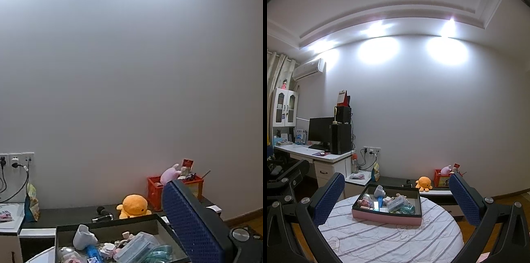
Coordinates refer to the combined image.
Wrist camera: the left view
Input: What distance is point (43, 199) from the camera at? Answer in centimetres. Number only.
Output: 151.4
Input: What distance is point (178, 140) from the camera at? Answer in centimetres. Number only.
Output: 169.5
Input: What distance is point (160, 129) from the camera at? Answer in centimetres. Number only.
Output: 165.5
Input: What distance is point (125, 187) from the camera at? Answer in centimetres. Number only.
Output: 163.4
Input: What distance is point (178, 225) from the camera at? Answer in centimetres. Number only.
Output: 10.4
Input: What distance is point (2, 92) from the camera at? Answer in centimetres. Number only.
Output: 139.1
